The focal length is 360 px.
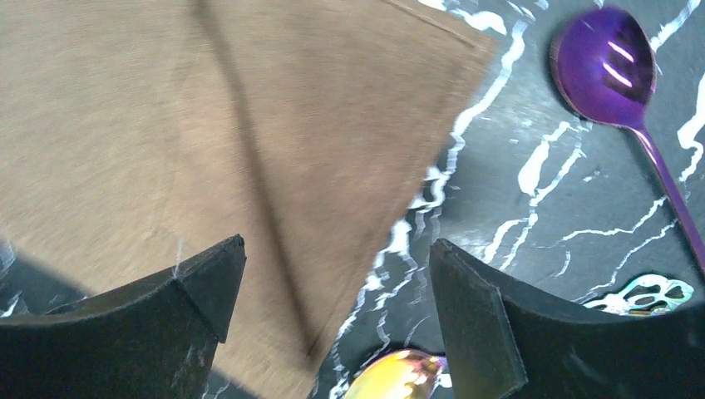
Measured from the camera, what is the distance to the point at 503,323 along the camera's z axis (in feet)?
0.263

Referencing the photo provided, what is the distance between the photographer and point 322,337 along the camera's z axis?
236mm

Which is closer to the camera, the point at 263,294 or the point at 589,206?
the point at 589,206

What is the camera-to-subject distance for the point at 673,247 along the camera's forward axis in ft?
0.607

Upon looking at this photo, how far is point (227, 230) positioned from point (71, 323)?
16.6cm

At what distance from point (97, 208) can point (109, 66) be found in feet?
0.303

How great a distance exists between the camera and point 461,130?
0.189 m

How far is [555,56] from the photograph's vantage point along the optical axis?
0.165 meters

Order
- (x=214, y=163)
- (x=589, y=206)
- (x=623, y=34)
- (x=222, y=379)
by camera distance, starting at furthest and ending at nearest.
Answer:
(x=222, y=379), (x=214, y=163), (x=589, y=206), (x=623, y=34)

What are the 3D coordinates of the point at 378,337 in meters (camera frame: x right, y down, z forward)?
(0.016, 0.086, 0.229)

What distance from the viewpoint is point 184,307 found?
0.315 ft

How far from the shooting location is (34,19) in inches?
8.45

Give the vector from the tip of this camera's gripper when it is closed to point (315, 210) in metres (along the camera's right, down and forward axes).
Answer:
(-0.014, -0.013, 0.064)

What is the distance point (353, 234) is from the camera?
0.699ft

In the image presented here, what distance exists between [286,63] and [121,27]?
101 mm

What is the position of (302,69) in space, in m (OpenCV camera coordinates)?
(-0.028, -0.072, 0.194)

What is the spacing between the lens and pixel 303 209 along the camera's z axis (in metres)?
0.215

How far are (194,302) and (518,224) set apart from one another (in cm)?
16.6

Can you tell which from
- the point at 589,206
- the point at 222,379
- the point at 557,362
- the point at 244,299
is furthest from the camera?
the point at 222,379

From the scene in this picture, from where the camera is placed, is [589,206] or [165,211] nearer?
[589,206]

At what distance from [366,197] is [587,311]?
0.141m

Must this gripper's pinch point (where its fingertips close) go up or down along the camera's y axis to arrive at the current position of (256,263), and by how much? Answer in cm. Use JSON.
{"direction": "down", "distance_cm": 2.1}

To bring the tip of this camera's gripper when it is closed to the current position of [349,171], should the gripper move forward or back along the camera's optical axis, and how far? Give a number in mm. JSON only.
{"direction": "forward", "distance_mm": 54}

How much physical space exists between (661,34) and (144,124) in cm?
27.6

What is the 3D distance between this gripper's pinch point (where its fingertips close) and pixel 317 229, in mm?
68

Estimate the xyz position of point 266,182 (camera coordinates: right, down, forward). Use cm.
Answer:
(-5.1, -1.2, 21.4)

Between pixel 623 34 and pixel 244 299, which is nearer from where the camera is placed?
pixel 623 34
